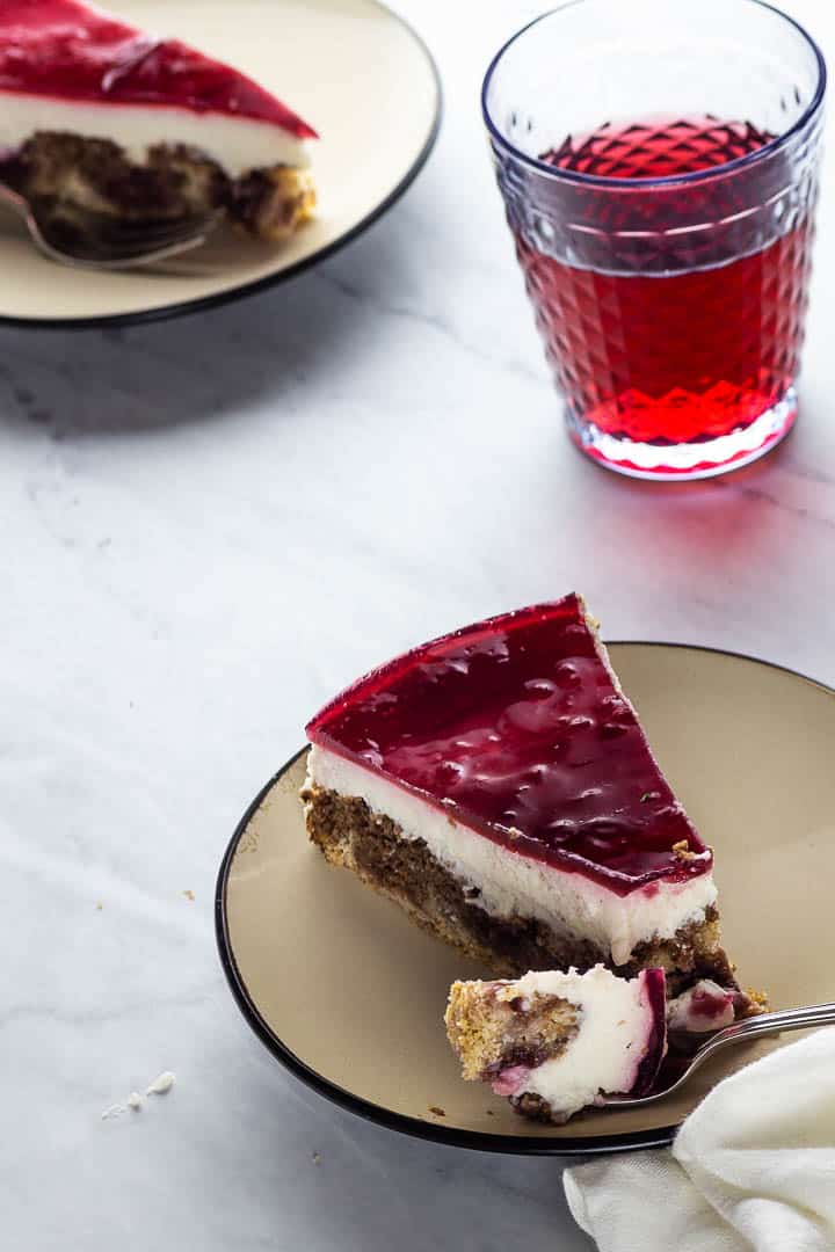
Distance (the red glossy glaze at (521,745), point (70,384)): 242 millimetres
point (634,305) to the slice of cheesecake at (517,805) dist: 138 millimetres
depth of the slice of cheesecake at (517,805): 531 millimetres
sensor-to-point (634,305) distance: 608 millimetres
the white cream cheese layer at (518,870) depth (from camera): 535 millimetres
